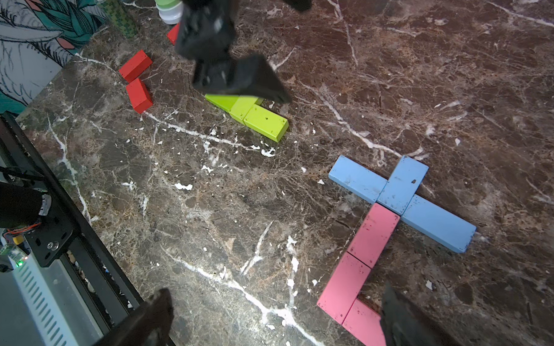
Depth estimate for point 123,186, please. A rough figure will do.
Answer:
34 cm
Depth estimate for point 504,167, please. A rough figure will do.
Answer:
23 cm
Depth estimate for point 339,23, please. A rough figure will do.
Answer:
35 cm
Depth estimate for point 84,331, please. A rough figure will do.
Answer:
27 cm
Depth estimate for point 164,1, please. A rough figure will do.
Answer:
42 cm
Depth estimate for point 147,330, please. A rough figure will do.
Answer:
7 cm
